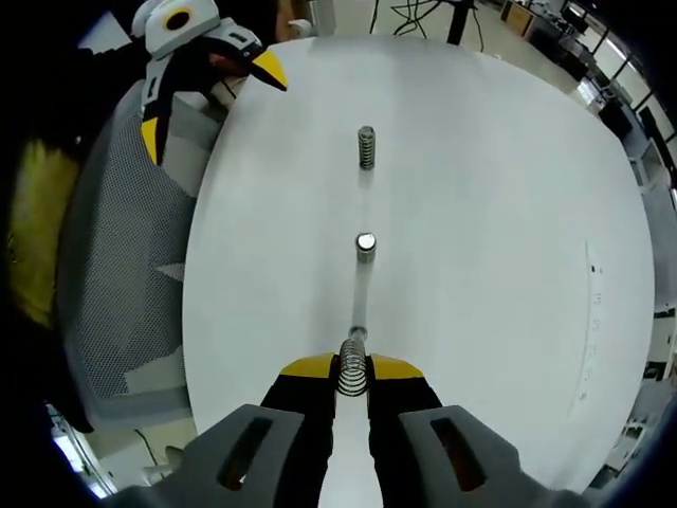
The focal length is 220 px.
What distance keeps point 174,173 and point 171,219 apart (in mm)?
66

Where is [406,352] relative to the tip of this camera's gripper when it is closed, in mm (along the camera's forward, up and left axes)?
(69, -27, -52)

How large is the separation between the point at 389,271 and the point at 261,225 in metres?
0.140

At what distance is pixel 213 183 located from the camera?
24.2cm

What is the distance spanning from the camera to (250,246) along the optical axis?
223 mm

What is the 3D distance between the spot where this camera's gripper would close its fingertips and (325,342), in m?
0.082

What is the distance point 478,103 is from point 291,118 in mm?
283

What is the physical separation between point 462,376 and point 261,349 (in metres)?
0.208

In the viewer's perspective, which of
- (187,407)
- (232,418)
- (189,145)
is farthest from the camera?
(189,145)

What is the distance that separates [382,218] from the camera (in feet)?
0.713

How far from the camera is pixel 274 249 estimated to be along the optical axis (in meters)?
0.220

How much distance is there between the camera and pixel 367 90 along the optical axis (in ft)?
0.824

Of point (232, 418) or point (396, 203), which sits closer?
point (232, 418)

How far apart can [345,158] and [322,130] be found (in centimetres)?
5.4

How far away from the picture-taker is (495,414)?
6.73 inches

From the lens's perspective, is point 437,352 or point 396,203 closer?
point 437,352

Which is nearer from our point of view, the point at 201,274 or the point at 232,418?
the point at 232,418

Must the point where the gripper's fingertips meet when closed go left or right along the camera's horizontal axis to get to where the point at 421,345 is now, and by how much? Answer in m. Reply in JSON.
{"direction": "right", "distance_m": 0.067}

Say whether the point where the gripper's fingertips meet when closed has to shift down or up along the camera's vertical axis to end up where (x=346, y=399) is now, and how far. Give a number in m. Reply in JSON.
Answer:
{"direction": "down", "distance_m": 0.077}

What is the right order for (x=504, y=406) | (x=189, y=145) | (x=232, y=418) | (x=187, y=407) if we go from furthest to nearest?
1. (x=189, y=145)
2. (x=187, y=407)
3. (x=504, y=406)
4. (x=232, y=418)

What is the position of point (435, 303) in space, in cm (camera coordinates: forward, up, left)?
(20.0, -4.2, -8.4)

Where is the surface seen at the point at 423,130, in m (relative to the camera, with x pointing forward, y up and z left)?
(0.233, 0.158, -0.094)

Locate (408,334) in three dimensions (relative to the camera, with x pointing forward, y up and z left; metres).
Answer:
(0.197, -0.071, -0.058)

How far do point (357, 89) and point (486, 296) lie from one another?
313mm

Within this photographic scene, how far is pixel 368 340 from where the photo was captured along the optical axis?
0.199 metres

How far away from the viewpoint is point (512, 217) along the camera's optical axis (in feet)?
0.682

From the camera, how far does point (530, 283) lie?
194 mm
